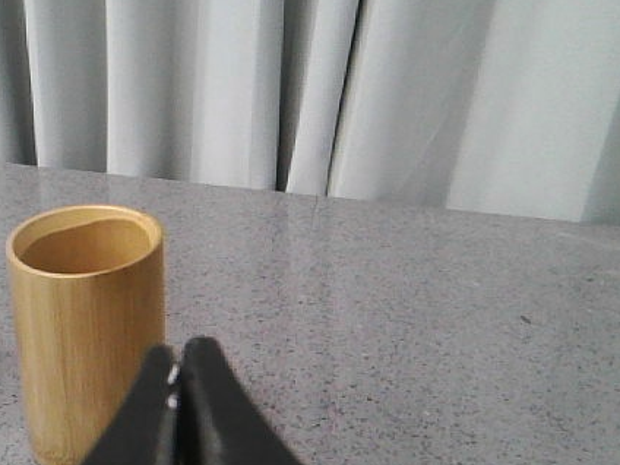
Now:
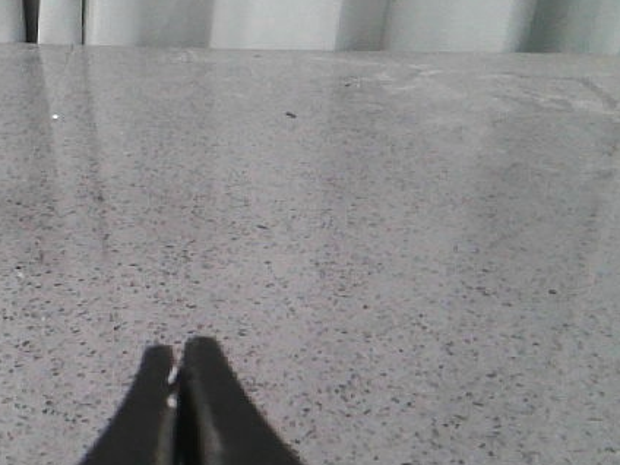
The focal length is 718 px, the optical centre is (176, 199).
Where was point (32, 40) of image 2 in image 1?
[282, 189]
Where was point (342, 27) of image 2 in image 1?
[592, 200]
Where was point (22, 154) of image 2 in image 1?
[274, 343]
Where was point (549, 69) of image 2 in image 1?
out of view
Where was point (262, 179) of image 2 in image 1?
[490, 408]
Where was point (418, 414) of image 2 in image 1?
out of view
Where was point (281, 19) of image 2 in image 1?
[526, 186]
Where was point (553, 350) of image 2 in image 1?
out of view
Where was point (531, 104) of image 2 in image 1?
out of view
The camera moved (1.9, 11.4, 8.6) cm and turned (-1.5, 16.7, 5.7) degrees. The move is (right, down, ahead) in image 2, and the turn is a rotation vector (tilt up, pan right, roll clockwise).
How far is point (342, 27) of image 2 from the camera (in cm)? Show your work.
Match in image 1: (592, 200)
Lens distortion: small
With the camera's turn undone = (592, 200) rotated by (1.5, -16.7, -5.7) degrees = (345, 155)
Shift in y = 155 - 27 = 128 px
Pixels from centre = 155 - 199 = -44 px
Depth = (focal length · move down - pixels from centre · move ahead) / shift = (718 · 11.4 - (-44) · 8.6) / 128 = (8185.2 - (-378.4)) / 128 = 8563.6 / 128 = 66.9 cm
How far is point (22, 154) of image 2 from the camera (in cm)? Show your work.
Match in image 1: (274, 343)
Lens distortion: small
With the camera's turn undone = (274, 343) rotated by (1.5, -16.7, -5.7) degrees = (77, 324)
Shift in y = 324 - 154 = 170 px
Pixels from centre = 324 - 199 = 125 px
Depth = (focal length · move down - pixels from centre · move ahead) / shift = (718 · 11.4 - 125 · 8.6) / 170 = (8185.2 - 1075) / 170 = 7110.2 / 170 = 41.8 cm
